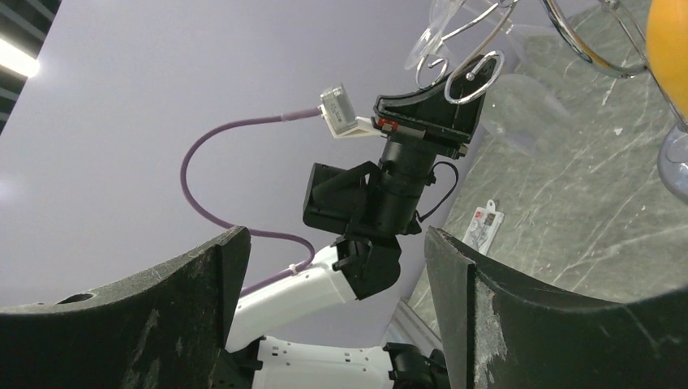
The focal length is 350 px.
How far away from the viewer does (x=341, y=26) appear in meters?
0.734

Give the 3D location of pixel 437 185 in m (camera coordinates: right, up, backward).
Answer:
(0.204, 0.016, -0.824)

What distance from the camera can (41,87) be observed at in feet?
2.039

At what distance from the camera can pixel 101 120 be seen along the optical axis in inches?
25.62

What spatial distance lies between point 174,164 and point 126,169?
0.285ft

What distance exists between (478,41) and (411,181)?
598mm

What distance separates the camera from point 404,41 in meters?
0.770

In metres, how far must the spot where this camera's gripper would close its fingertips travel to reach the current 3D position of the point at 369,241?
0.254

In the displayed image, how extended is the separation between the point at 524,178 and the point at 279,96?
0.502m

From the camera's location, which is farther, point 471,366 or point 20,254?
point 20,254

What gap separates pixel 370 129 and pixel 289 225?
1.490ft

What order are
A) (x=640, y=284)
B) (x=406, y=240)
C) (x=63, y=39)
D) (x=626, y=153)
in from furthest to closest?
(x=406, y=240), (x=63, y=39), (x=626, y=153), (x=640, y=284)

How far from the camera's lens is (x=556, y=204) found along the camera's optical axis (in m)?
0.556

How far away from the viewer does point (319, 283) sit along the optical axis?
1.357ft

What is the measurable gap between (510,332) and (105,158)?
778mm

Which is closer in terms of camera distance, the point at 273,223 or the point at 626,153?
the point at 626,153

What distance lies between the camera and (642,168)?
0.457m

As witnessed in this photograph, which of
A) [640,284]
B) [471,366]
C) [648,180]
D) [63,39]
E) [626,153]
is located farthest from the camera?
[63,39]

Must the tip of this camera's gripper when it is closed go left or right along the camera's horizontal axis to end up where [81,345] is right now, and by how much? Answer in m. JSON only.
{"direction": "left", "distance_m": 0.038}

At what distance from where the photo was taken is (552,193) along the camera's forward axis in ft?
1.875

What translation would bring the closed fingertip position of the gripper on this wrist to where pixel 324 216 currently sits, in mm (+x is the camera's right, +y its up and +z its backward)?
(-22, -8, -242)

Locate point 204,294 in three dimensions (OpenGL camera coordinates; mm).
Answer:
(-43, -30, -103)

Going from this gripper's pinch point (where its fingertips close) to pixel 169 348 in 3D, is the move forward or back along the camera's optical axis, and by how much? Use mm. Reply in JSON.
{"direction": "back", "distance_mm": 65}

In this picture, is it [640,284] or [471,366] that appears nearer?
[471,366]

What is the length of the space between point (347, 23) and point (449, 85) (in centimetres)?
47.8

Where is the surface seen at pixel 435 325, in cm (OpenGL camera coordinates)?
(16.9, -26.5, -70.0)

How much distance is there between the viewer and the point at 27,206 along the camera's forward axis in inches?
25.28
